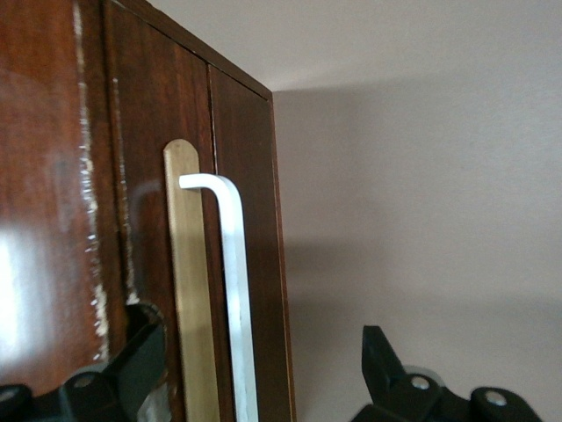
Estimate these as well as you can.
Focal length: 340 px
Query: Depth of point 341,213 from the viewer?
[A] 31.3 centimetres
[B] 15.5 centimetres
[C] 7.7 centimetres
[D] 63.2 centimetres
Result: [A] 31.3 centimetres
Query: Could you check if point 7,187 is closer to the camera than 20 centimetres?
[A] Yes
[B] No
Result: [A] Yes
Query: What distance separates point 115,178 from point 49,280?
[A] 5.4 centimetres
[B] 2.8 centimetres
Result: [A] 5.4 centimetres
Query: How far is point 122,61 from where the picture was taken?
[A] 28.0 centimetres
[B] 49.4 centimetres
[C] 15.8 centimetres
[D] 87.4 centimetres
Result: [C] 15.8 centimetres
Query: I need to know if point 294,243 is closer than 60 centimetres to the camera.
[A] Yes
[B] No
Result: [A] Yes
